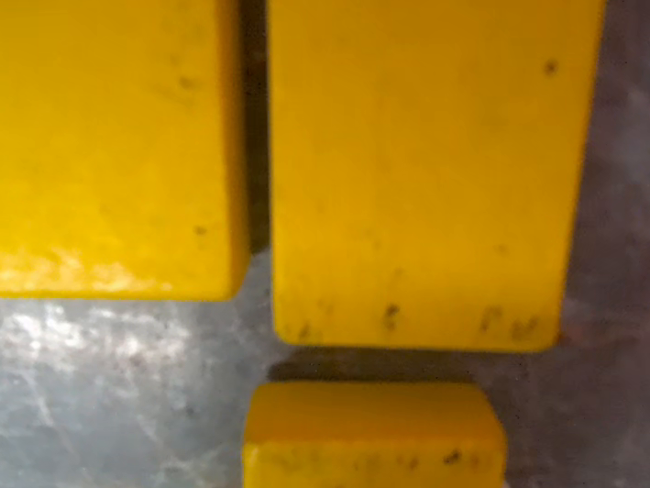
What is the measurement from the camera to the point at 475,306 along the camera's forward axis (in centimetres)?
6.2

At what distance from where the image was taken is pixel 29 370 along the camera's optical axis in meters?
0.082

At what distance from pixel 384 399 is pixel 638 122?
42 millimetres

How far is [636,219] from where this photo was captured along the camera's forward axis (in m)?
0.074

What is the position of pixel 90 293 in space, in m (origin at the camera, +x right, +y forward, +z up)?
(-0.024, 0.065, -0.005)

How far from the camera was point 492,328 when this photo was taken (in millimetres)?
63

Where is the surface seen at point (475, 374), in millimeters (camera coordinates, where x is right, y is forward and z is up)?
(20, 79, -16)

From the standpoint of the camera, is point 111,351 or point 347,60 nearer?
point 347,60

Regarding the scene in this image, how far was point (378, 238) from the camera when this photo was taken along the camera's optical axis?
0.202 feet

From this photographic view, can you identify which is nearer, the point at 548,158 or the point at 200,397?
the point at 548,158

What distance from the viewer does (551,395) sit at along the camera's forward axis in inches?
3.12

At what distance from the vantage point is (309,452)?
0.068m

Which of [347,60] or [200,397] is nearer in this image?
[347,60]

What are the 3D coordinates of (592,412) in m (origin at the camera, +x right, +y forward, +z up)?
(0.036, 0.079, -0.021)

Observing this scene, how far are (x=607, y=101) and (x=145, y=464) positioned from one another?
0.240ft

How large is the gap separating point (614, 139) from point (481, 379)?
0.031 meters

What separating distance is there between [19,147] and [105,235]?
11 millimetres

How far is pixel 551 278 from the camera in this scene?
0.061 metres

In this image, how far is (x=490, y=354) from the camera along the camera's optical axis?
7.9 cm
